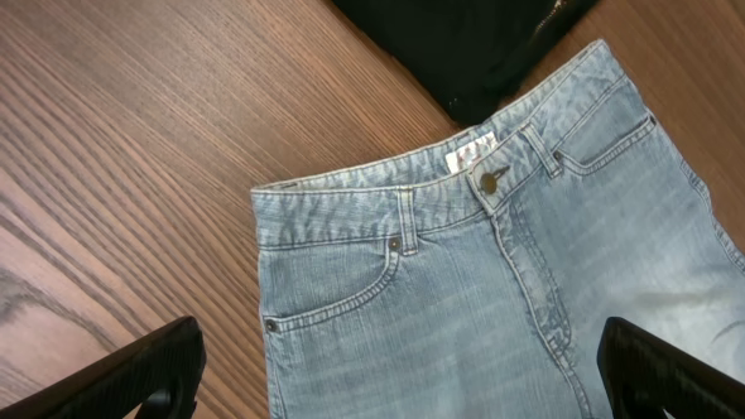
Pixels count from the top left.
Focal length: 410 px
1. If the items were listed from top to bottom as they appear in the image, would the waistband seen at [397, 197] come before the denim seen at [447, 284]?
yes
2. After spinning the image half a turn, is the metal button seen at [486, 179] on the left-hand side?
yes
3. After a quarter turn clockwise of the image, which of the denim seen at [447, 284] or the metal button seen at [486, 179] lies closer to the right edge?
the metal button
